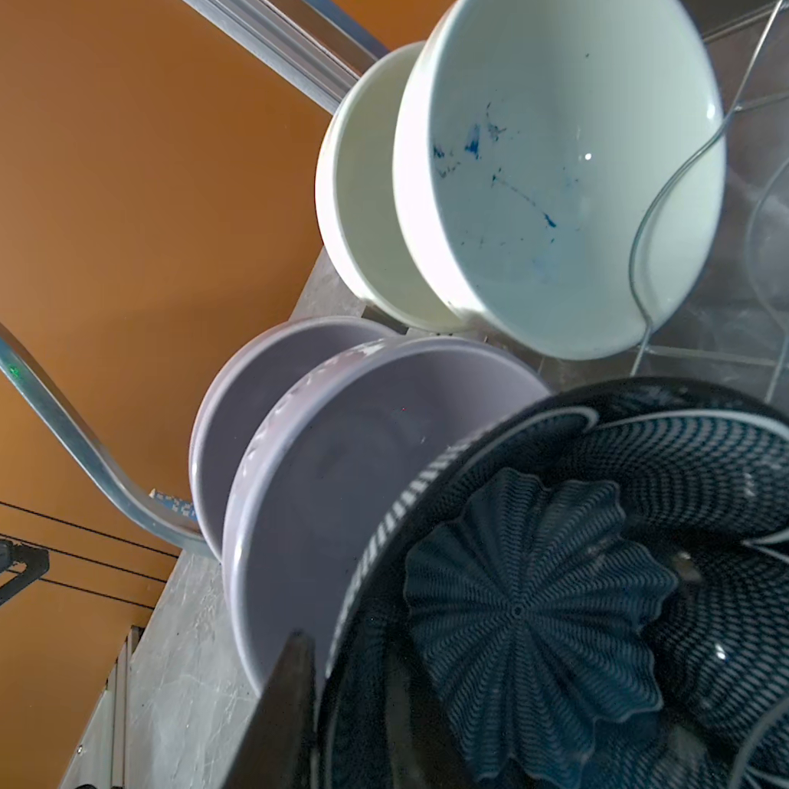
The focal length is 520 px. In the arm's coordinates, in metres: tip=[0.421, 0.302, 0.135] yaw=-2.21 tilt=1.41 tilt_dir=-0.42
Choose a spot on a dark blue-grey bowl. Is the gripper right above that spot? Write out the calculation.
Dark blue-grey bowl: at (530, 617)
Going straight down, the gripper lands at: (585, 731)
Error right in the picture ≈ 0.005 m, ignoring height (the point only appears left of the landing spot because of the viewpoint)
Error up in the picture ≈ 0.019 m
Picture right, in the arm's axes = (cos(yaw), sin(yaw)) = (cos(-2.21), sin(-2.21)) = (-0.597, -0.803)
Picture up, in the arm's axes = (-sin(yaw), cos(yaw)) = (0.803, -0.597)
Move = error right * picture right + error up * picture up = 0.005 * (-0.597, -0.803) + 0.019 * (0.803, -0.597) = (0.012, -0.015) m
New position = tip + move = (0.421, 0.302) + (0.012, -0.015) = (0.433, 0.287) m
Distance to move = sqrt(0.012^2 + (-0.015)^2) = 0.019 m
Lined up (within 0.02 m)? 0.019 < 0.02, so yes
